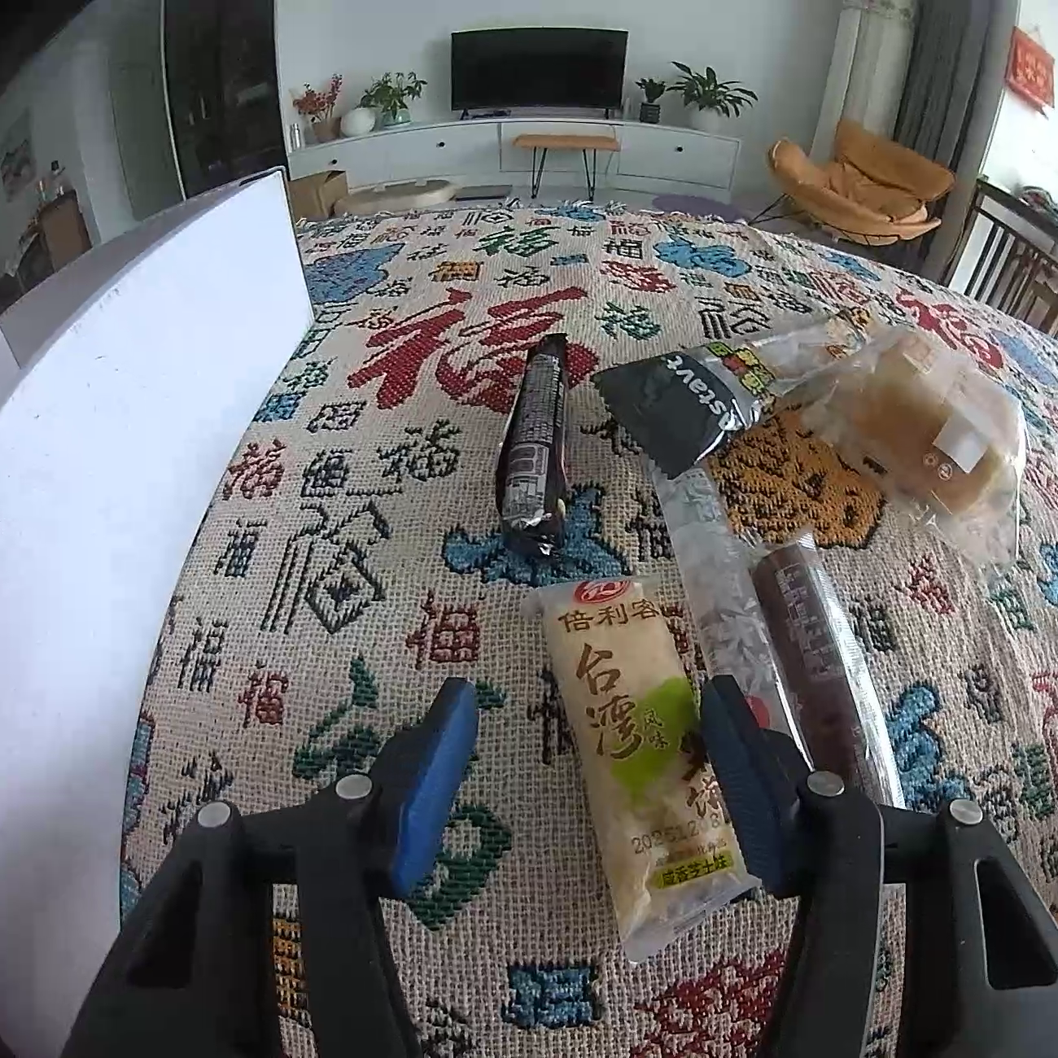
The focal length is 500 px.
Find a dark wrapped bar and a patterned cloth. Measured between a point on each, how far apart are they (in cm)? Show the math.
Dark wrapped bar: at (534, 440), depth ≈ 15.7 cm
Patterned cloth: at (335, 569), depth ≈ 14.9 cm
Gap in the image plane ≈ 7.7 cm
Depth gap = 15.7 − 14.9 = 0.8 cm
Total distance = √(gap in the image plane² + depth gap²) = √(7.7² + 0.8²) = 7.7 cm
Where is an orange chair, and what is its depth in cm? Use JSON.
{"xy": [863, 180], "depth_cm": 140.5}
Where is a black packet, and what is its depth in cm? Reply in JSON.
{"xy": [682, 402], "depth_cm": 16.0}
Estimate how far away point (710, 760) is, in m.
0.102
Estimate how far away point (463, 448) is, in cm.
18.1
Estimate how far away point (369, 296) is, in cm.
25.8
